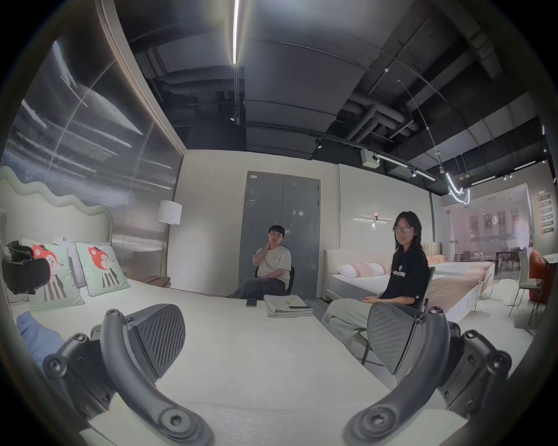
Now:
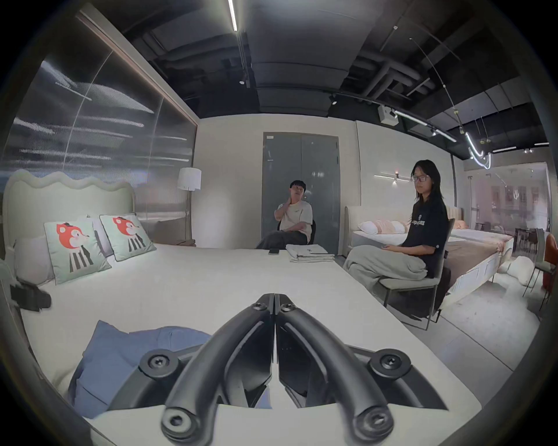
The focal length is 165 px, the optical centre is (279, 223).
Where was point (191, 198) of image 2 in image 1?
[169, 231]
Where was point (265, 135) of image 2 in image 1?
[249, 174]
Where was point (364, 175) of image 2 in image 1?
[344, 218]
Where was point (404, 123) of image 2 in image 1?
[385, 165]
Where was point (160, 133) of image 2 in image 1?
[147, 157]
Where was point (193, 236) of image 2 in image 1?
[169, 272]
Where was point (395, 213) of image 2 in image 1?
[373, 255]
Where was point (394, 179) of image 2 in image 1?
[373, 221]
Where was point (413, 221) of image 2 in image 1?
[394, 271]
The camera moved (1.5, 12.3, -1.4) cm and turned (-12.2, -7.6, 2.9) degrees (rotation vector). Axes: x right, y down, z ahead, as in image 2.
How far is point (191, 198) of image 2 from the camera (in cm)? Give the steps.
In image 1: (169, 231)
Lens distortion: too large to triangulate
Depth ≈ 288.3 cm
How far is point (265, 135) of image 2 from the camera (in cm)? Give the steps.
In image 1: (249, 174)
Lens distortion: too large to triangulate
Depth ≈ 282.6 cm
